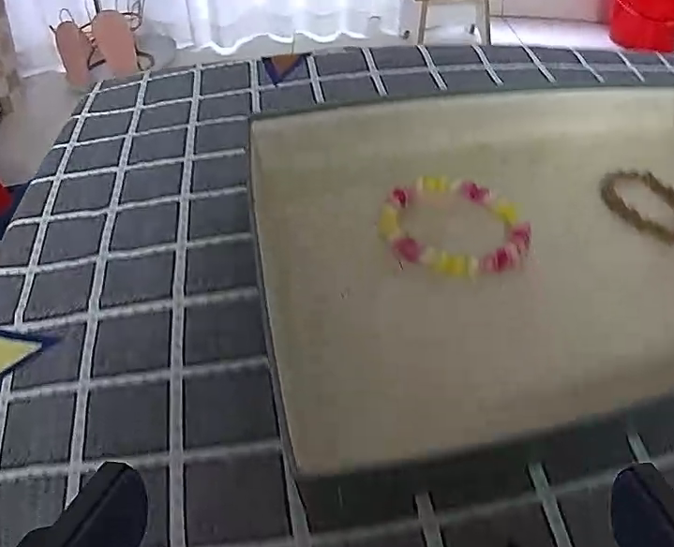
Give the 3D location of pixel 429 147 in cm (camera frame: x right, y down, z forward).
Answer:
(5.2, -7.2, 32.3)

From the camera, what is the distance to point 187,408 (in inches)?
8.62

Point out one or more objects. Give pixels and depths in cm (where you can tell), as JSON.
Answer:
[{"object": "checked cloth", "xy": [149, 244], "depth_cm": 28.8}, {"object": "pink-and-yellow bead bracelet", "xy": [454, 226]}, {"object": "cream tray", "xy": [561, 404], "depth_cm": 20.5}, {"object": "dull gold chain bracelet", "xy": [651, 202]}]

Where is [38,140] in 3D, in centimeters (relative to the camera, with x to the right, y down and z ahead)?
(-85.9, -38.6, 147.8)

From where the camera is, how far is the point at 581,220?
10.86 inches

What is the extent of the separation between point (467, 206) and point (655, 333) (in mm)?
111

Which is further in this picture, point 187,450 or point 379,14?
point 379,14

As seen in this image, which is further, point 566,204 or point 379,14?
point 379,14

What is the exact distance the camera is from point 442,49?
16.68 inches

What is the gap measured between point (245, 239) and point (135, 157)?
11.6cm

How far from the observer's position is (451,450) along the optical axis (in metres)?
0.161

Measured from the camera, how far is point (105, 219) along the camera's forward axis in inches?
12.00

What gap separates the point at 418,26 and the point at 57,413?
65.26 inches

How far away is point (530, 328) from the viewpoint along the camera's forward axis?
23.0 centimetres

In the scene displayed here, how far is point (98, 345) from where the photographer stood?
0.243m

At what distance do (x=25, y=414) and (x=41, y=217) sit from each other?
13.5cm

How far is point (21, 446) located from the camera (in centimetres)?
20.9

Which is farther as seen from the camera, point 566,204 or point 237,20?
point 237,20
